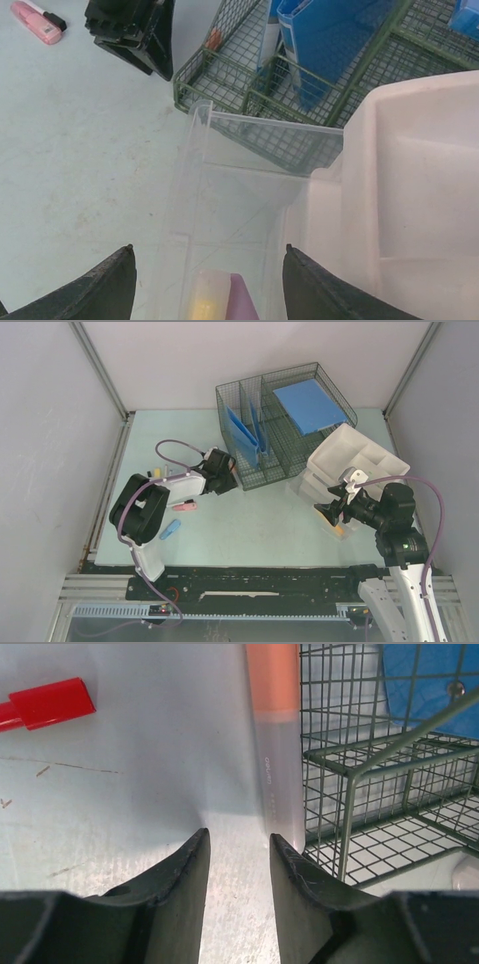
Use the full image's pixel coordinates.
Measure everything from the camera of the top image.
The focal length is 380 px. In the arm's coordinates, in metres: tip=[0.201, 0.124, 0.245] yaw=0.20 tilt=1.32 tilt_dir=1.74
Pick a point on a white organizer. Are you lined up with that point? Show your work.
White organizer: pixel (452, 175)
Where the gripper would land if lowered straight down: (197, 293)
Offset right in the image ≈ 0.146 m
Offset up in the image ≈ 0.062 m
Image right, in the arm's axes = (cos(yaw), sin(yaw)) = (cos(0.20), sin(0.20)) = (0.980, 0.199)
Image up, in the arm's axes = (-sin(yaw), cos(yaw)) = (-0.199, 0.980)
Move = offset right × image right + offset up × image up = 0.146 × (0.980, 0.199) + 0.062 × (-0.199, 0.980) = (0.131, 0.090) m
Target = tip + move = (0.201, 0.124) + (0.131, 0.090) = (0.332, 0.214) m
Length of the move = √(0.131² + 0.090²) = 0.159 m
Lined up (within 0.02 m)? 0.159 ≥ 0.02, so no
